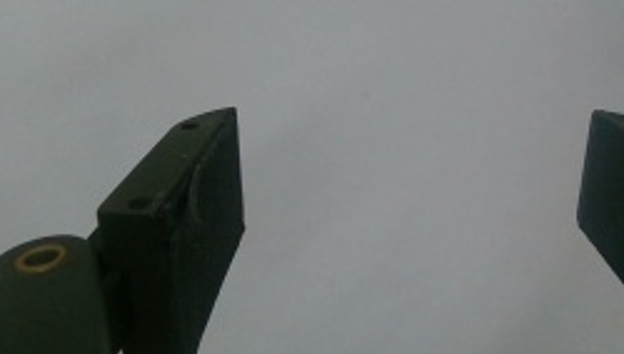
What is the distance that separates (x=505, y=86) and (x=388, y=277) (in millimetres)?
111

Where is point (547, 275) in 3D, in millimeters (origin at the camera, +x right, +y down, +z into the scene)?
(93, 39, 209)

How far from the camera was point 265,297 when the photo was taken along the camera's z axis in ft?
0.638

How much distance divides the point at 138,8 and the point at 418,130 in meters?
0.134

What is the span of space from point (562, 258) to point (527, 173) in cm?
3.8

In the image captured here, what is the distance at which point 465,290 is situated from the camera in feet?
0.666

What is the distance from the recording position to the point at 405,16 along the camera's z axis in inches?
10.13

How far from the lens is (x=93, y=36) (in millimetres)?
232

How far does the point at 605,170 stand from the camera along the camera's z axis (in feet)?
0.313

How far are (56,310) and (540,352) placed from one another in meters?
0.181

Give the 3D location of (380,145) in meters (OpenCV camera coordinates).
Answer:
(0.029, -0.013, 0.225)

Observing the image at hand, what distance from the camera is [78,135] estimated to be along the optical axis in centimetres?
21.3

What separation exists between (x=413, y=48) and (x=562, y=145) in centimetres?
8.2

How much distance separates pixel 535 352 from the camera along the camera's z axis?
7.72 inches

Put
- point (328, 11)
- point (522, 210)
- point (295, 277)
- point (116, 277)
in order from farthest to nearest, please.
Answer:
point (328, 11) → point (522, 210) → point (295, 277) → point (116, 277)

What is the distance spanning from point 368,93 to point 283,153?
48mm

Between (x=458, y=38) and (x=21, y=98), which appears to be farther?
(x=458, y=38)

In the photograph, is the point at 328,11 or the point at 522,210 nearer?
the point at 522,210

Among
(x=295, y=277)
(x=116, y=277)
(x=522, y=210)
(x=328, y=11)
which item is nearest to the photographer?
(x=116, y=277)

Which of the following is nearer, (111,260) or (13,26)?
(111,260)

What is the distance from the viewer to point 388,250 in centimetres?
20.6

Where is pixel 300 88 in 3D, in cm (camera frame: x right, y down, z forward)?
(-0.4, -3.8, 23.3)

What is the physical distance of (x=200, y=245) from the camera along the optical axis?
0.277 feet
